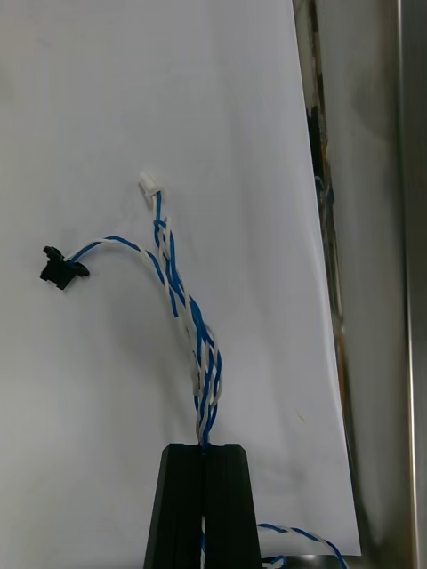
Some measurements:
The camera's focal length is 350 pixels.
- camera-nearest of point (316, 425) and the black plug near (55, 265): black plug near (55, 265)
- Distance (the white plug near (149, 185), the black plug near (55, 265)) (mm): 41
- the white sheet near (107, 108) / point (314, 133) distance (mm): 64
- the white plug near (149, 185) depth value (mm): 111
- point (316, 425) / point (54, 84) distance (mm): 150
